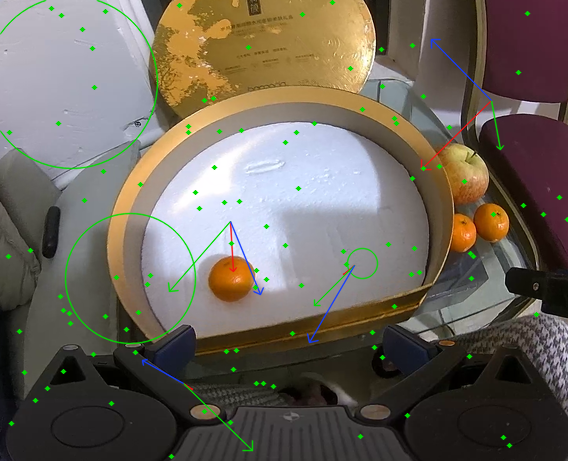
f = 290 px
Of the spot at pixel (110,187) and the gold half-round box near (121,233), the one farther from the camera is the spot at pixel (110,187).
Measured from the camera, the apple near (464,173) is 280 mm away.
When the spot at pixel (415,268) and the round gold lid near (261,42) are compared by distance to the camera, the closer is the spot at pixel (415,268).
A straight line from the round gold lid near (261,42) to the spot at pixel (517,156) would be 462 mm long.
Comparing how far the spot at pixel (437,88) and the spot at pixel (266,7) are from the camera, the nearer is the spot at pixel (266,7).
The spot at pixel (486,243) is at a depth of 315 mm.
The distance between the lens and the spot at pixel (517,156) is 368 mm.
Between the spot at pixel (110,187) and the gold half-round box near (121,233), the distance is 166 mm.
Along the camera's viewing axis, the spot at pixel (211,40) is 394 mm out.
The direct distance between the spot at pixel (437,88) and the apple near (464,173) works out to 375 mm.
